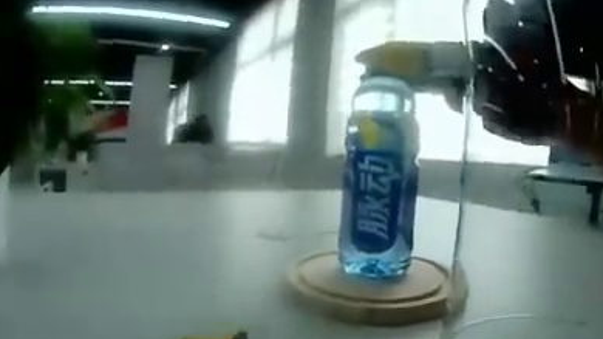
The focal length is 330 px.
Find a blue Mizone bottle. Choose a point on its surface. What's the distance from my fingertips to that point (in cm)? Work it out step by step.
Where the fingertips would meet: at (337, 323), depth ≈ 12.4 cm
Blue Mizone bottle: at (382, 129), depth ≈ 27.3 cm
Ahead = object depth − fingertip depth = 27.3 − 12.4 = 14.9 cm
Right of the fingertips ≈ 3.6 cm
Down from the fingertips ≈ -10.9 cm
Distance = √(ahead² + right² + down²) = √(14.9² + 3.6² + (-10.9)²) = 18.8 cm
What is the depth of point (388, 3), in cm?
192.8
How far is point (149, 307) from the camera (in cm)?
22.5
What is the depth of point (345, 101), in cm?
225.8
